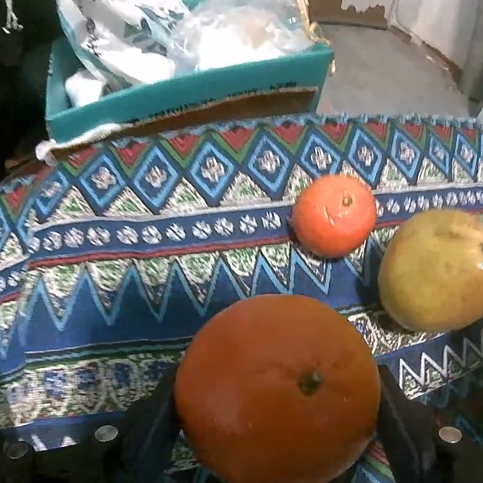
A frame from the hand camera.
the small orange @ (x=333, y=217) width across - 4.6 cm
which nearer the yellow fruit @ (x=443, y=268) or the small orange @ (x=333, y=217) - the yellow fruit
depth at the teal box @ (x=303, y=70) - 34.0 cm
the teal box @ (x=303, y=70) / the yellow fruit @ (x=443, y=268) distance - 33.3 cm
